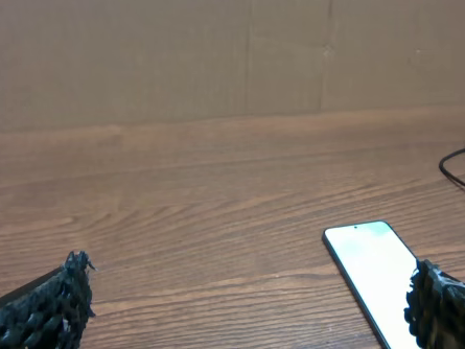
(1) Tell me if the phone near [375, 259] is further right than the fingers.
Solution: yes
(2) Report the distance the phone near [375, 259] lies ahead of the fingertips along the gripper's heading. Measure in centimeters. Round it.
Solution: 18 centimeters
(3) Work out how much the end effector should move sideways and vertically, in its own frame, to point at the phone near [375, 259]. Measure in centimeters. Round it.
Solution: 11 centimeters right, then 15 centimeters down
